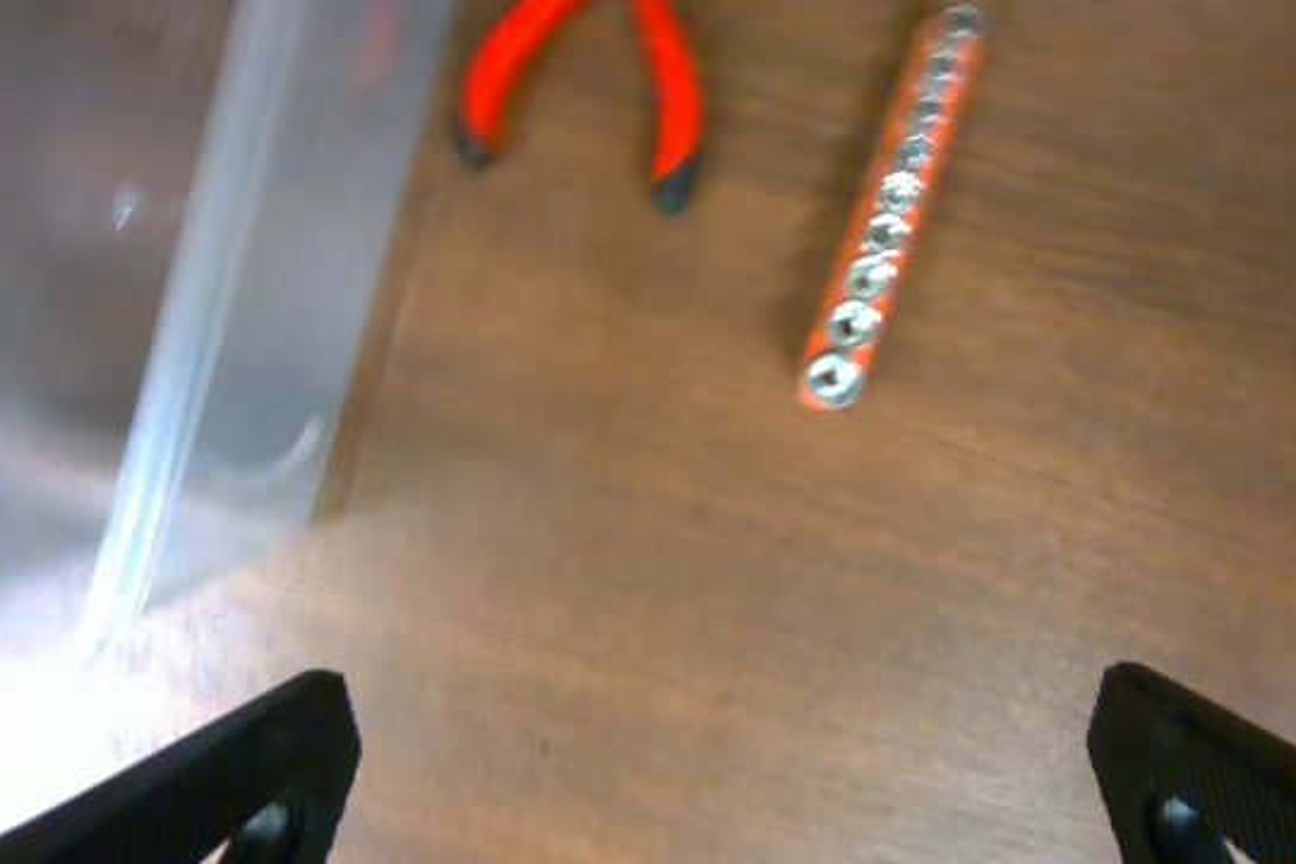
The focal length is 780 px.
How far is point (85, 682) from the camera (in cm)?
25.0
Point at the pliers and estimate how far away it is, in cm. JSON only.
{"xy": [517, 39], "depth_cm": 22.4}
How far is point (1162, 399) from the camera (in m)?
0.24
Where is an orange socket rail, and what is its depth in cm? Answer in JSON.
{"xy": [944, 61], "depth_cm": 22.8}
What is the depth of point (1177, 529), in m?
0.25
